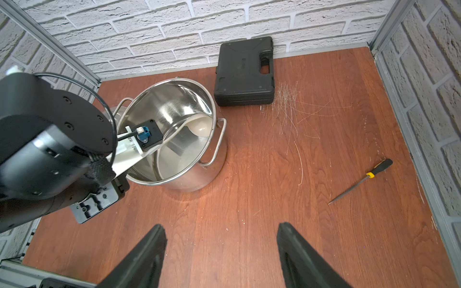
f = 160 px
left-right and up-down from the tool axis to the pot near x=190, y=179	7.7 cm left, 15.0 cm down
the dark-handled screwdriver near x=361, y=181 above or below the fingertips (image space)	above
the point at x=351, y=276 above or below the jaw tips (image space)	below
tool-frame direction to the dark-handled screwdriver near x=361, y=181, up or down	down
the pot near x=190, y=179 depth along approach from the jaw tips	23.1 cm
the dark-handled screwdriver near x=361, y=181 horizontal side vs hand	right
